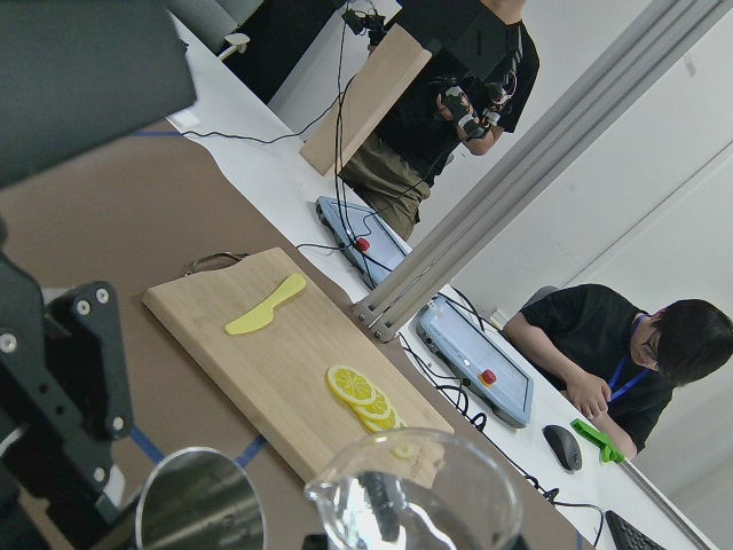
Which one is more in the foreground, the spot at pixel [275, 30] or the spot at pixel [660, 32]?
The spot at pixel [660, 32].

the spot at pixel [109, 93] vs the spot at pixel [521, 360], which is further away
The spot at pixel [521, 360].

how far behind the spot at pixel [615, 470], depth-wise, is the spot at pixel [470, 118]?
Approximately 0.2 m.

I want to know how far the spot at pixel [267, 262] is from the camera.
Approximately 0.6 m.

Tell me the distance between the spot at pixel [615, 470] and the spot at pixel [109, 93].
Approximately 1.4 m.

